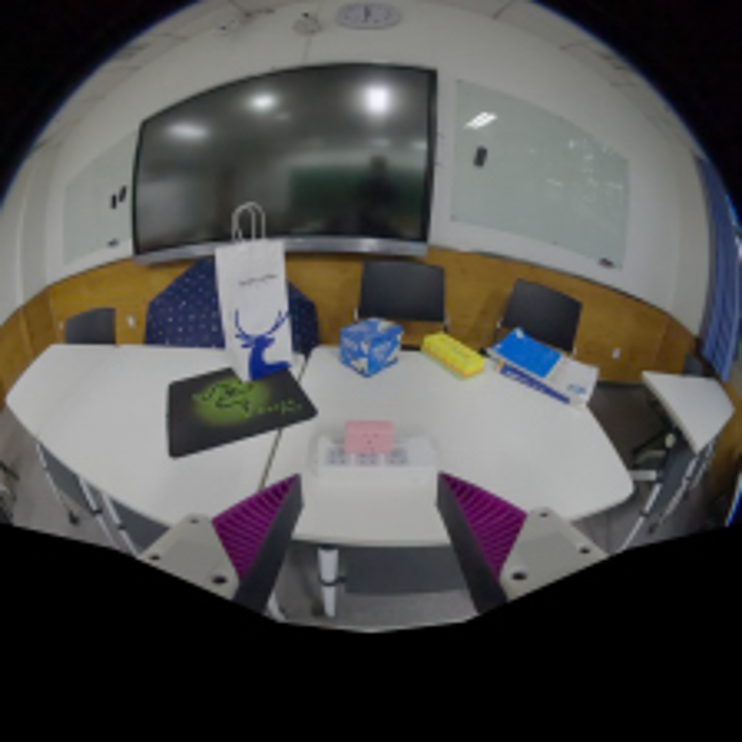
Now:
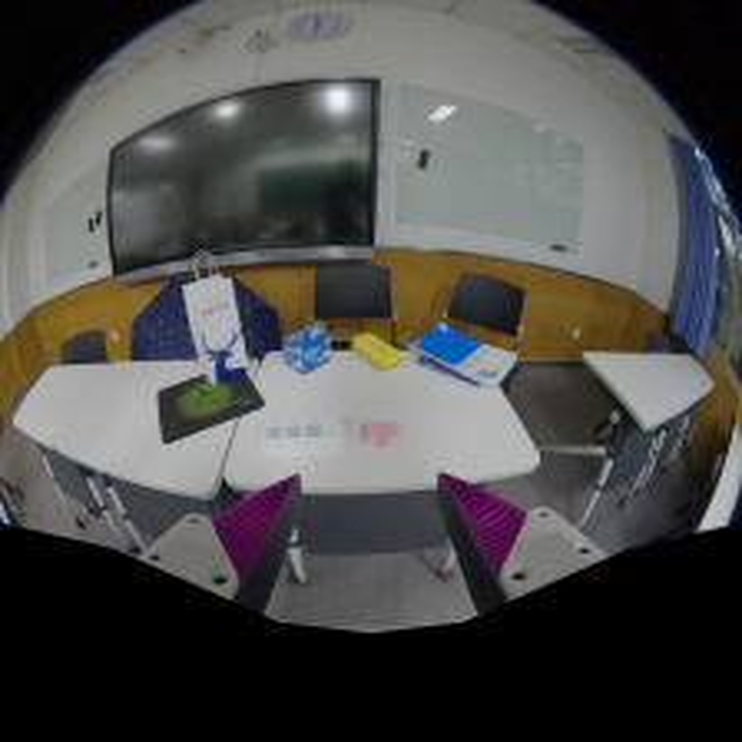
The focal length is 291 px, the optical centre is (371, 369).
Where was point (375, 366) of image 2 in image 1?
[456, 372]
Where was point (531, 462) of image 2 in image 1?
[624, 490]
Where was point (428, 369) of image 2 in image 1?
[512, 380]
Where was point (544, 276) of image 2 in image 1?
[592, 291]
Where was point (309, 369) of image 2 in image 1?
[373, 371]
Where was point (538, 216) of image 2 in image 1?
[588, 228]
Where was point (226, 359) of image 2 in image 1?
[265, 348]
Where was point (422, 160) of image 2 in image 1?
[478, 157]
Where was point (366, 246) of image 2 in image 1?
[418, 243]
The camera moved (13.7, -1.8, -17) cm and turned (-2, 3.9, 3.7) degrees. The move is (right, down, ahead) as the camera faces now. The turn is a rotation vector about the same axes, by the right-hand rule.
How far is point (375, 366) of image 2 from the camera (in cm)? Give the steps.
Match in image 1: (456, 372)
Lens distortion: small
Without the rotation = (456, 372) rotated by (2, -3.9, -3.7) degrees = (435, 357)
Parallax in x = 435 − 375 = 60 px
Pixels from centre = 435 − 371 = 64 px
Depth = (focal length × move right − pixels from centre × move ahead) ÷ parallax = (291 × 13.7 − 64 × (-17)) ÷ 60 = (3986.7 − (-1088)) ÷ 60 = 5074.7 ÷ 60 = 84.6 cm
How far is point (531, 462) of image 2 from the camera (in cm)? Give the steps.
Match in image 1: (624, 490)
Lens distortion: too large to triangulate
Depth by eye ≈ 57.5 cm
